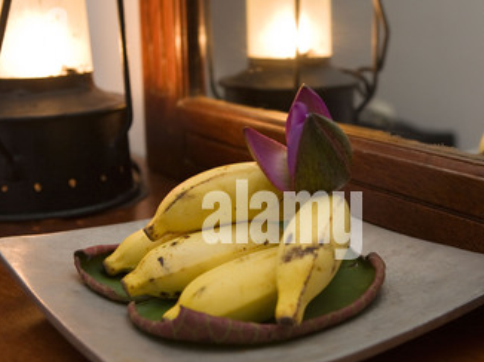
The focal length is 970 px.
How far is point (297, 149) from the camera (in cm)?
55.1
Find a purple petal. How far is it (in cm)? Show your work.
Position in the image: (294, 135)
Edges: (291, 184), (299, 103)
Size in pixels = sqrt((299 - 291)**2 + (184 - 103)**2) = 81 px
True size ~ 4.7 cm
Distance = focal length * true size / size in pixels = 970 * 4.7 / 81 = 56.3 cm
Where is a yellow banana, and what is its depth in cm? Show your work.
Position in the image: (193, 258)
Edges: (122, 285), (278, 224)
Size in pixels = sqrt((278 - 122)**2 + (285 - 224)**2) = 168 px
True size ~ 9.9 cm
Distance = focal length * true size / size in pixels = 970 * 9.9 / 168 = 57.2 cm
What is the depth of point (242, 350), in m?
0.512
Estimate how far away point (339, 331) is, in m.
0.533
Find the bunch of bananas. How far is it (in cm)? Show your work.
Position in the image: (238, 254)
Edges: (104, 260), (348, 242)
Size in pixels = sqrt((348 - 104)**2 + (260 - 242)**2) = 245 px
True size ~ 14.3 cm
Distance = focal length * true size / size in pixels = 970 * 14.3 / 245 = 56.6 cm
